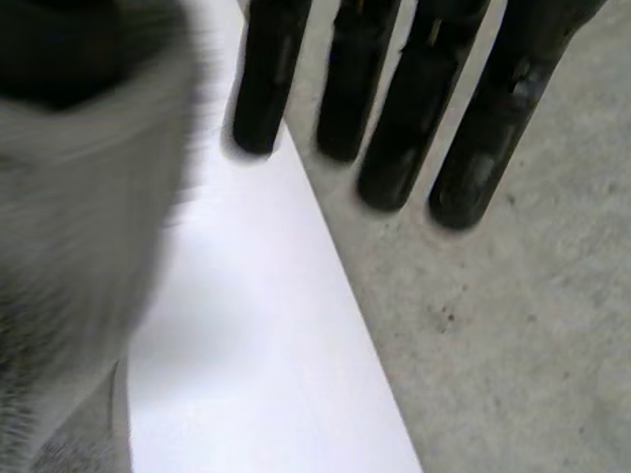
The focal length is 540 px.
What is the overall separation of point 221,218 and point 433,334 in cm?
24.0

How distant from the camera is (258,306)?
14.48 inches

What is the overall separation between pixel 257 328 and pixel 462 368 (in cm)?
22.6

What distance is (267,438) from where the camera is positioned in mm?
317

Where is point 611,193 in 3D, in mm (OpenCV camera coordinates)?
(244, -36, 458)

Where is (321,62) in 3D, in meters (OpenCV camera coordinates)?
(0.006, -0.185, 0.574)

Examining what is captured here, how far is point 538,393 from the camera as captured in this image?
465 millimetres

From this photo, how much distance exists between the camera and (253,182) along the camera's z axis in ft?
1.461

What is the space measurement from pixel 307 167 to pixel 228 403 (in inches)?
12.56

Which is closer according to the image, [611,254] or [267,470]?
[267,470]

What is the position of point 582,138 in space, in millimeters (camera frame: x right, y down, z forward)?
(227, -83, 470)

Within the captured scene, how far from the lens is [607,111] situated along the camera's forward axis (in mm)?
465

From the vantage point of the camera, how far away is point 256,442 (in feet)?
1.006

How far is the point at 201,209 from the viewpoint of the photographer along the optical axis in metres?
0.355

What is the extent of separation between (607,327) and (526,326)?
0.061 meters

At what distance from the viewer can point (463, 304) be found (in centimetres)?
49.6

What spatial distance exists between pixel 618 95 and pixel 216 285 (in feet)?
1.217

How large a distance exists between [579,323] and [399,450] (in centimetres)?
18.6

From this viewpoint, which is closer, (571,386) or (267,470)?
(267,470)

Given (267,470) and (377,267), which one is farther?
(377,267)

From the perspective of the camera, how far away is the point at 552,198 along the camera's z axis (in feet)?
1.560
